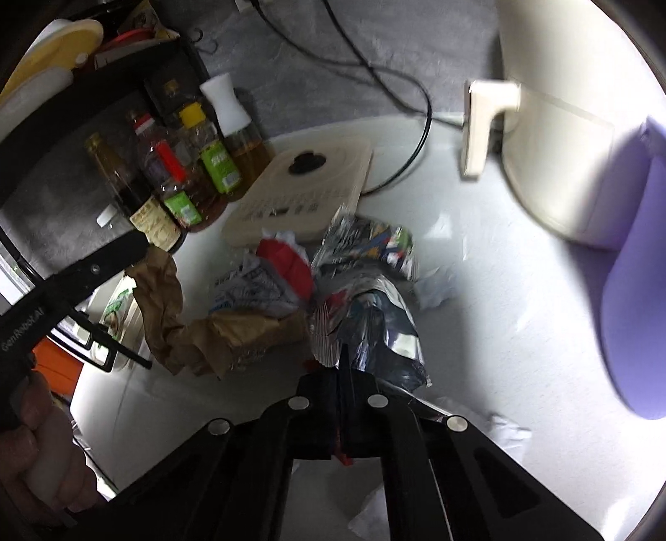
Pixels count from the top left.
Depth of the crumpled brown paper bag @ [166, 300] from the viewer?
134 mm

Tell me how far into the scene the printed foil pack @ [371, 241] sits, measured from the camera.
202 mm

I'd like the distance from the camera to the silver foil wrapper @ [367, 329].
126 mm

